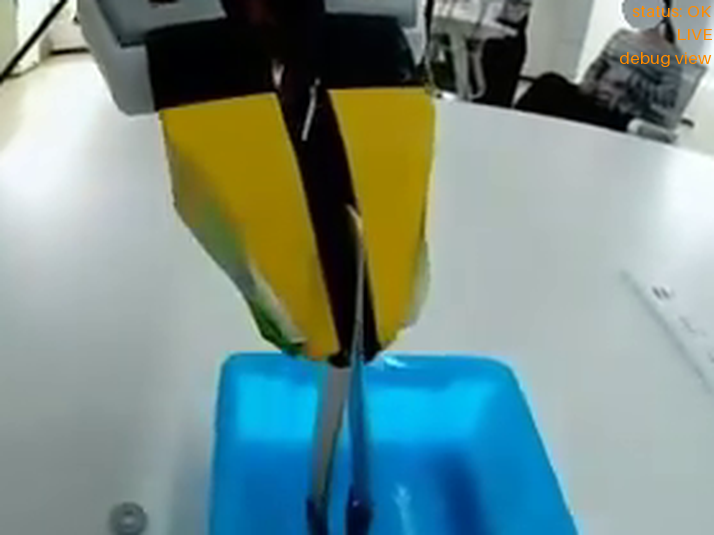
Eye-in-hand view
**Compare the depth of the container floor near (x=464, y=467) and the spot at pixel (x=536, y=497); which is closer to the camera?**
spot at pixel (x=536, y=497)

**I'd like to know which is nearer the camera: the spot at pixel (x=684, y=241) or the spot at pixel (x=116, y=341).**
spot at pixel (x=116, y=341)

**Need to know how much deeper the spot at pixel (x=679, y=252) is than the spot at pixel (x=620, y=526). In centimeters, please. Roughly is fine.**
27

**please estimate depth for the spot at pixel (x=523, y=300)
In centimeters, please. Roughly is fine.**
36

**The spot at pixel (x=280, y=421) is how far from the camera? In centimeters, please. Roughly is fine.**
22

